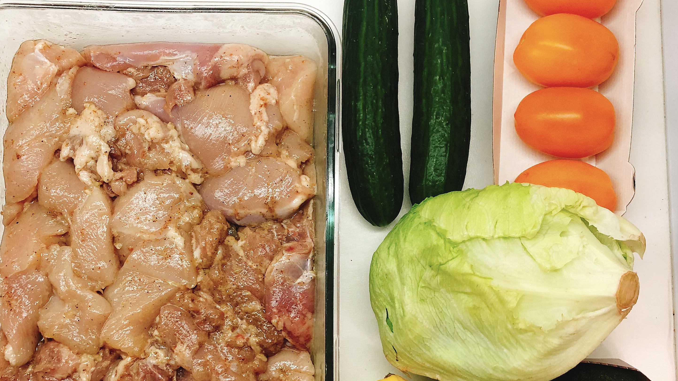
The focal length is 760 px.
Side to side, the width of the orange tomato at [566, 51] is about 4.6 cm.
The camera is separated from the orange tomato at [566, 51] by 48.7 cm.
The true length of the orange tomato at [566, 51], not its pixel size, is 6.7 cm.
